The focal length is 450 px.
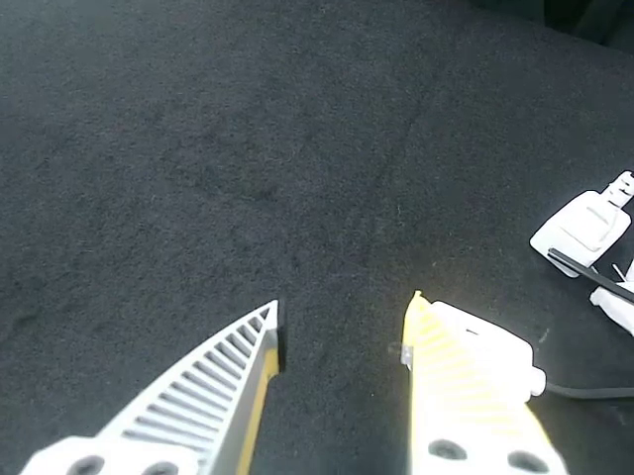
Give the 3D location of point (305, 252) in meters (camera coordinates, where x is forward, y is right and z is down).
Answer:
(0.234, 0.000, 0.011)

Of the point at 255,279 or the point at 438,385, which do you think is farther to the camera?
the point at 255,279

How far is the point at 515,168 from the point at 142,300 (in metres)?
0.228

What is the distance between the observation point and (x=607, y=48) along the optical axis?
1.196 feet

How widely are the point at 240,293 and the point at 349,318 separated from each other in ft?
0.177

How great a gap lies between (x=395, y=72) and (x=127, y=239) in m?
0.215

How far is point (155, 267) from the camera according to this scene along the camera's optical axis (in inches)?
8.75

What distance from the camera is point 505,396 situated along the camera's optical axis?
0.290 feet

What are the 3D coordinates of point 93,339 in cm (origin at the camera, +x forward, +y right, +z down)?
(20.1, -9.4, 4.8)

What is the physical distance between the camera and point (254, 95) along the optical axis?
0.972 ft

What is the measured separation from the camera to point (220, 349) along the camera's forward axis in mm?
101

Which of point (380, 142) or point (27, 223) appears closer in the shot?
point (27, 223)

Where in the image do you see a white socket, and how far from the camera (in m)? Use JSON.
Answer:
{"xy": [584, 223], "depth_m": 0.226}

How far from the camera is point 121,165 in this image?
0.255 metres

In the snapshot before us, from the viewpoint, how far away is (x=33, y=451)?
175 millimetres

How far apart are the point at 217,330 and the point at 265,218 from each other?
67 mm

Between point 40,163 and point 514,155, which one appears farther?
point 514,155

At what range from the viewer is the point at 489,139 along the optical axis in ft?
0.958
